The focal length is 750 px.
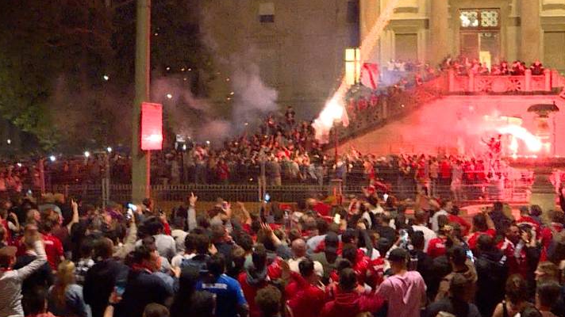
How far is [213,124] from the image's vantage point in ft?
133

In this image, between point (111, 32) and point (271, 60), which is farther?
point (271, 60)

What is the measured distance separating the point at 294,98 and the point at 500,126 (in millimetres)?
14638

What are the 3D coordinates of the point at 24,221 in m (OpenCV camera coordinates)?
(-4.19, 1.02, 12.14)

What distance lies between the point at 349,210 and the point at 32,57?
62.7ft

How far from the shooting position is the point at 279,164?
2248cm

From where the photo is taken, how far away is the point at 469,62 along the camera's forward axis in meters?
31.8

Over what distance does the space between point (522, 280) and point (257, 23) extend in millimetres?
37163

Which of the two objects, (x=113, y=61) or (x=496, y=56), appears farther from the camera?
(x=496, y=56)

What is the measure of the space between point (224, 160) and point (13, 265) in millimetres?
16454

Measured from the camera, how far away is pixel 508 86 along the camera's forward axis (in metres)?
29.4

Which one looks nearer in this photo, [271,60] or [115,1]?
[115,1]

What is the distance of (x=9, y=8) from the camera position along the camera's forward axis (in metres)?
28.3

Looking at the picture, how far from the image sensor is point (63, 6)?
27.7 meters

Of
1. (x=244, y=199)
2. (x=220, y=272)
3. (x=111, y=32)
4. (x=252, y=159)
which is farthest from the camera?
(x=111, y=32)

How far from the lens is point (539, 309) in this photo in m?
5.87

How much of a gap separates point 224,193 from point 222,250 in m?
11.7

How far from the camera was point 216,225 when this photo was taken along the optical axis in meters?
8.74

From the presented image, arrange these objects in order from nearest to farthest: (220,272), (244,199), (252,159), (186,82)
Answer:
1. (220,272)
2. (244,199)
3. (252,159)
4. (186,82)

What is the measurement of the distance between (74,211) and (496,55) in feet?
99.3

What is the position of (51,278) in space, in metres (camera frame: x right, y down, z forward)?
(-2.28, 1.19, 7.40)

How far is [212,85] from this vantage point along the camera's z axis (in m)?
41.6

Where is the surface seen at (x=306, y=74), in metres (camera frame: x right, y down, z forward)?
(1.33, -4.61, 41.26)
